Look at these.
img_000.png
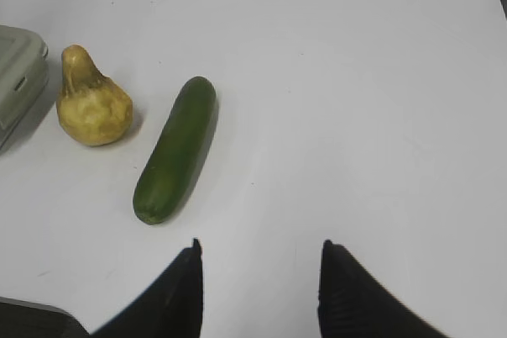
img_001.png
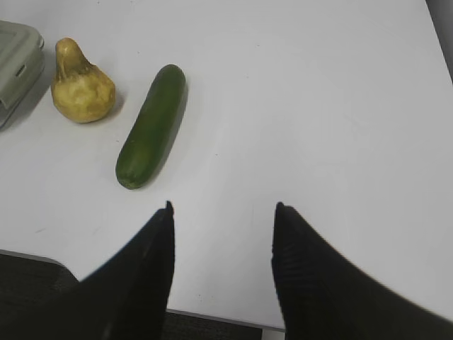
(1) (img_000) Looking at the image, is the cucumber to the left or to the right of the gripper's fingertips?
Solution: left
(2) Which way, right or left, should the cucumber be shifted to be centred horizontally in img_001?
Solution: right
